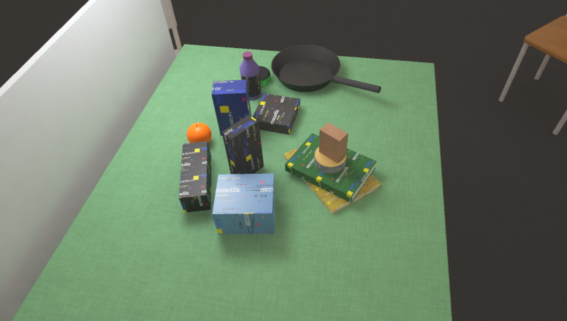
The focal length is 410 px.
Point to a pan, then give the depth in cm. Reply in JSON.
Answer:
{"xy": [311, 69], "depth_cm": 147.3}

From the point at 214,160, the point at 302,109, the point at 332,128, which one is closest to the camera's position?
the point at 332,128

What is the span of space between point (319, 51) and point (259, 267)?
33.61 inches

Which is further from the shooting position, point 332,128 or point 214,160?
point 214,160

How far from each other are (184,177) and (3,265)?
452mm

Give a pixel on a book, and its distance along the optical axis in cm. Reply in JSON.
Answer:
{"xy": [331, 182], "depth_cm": 108.2}

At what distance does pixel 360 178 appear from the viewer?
1.088 metres

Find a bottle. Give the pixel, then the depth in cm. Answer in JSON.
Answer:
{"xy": [251, 75], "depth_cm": 130.6}

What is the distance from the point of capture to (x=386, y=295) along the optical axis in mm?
918

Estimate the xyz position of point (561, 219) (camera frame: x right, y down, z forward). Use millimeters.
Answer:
(1409, 299, 2092)

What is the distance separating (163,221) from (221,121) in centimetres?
34.0

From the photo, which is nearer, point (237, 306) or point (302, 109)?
point (237, 306)

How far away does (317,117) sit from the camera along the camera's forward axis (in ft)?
4.307

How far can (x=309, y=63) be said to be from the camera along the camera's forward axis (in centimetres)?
150.0

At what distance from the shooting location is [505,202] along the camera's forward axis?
2.176 m

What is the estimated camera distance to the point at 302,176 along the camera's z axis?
3.678 feet

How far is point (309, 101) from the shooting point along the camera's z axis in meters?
1.364

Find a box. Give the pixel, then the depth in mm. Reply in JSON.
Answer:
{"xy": [230, 102], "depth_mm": 1178}

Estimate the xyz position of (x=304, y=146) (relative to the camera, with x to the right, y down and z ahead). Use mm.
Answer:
(60, -41, 1174)

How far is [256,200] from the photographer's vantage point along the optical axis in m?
0.996

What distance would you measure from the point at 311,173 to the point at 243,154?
0.187 metres
